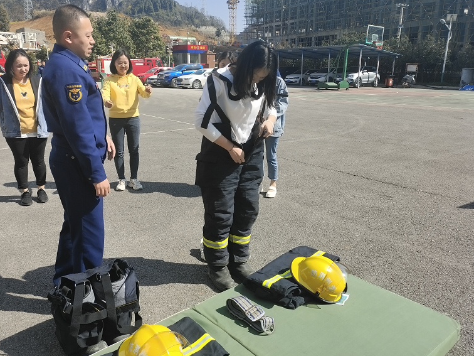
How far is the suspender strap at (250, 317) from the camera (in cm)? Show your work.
Edge pixels: (227, 299), (274, 329)
True span ≈ 36.9 cm
Apparent span = √((274 - 227)² + (329 - 299)²) = 56 px
Focal length ≈ 370 px
Depth = focal length × true span / apparent span = 370 × 36.9 / 56 = 243.8 cm
